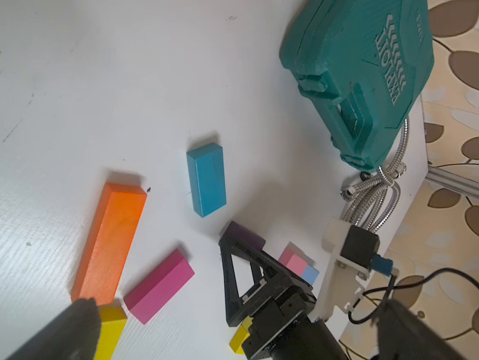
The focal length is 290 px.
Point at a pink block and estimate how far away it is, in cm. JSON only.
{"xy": [146, 299], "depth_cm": 25.4}
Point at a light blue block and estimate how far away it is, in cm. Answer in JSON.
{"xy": [206, 159], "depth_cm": 24.6}
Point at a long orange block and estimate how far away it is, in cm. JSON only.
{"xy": [120, 207], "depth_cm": 20.7}
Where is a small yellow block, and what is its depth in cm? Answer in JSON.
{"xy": [112, 315], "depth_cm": 23.8}
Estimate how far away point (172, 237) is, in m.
0.267
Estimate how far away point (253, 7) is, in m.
0.244
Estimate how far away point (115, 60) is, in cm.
18.6
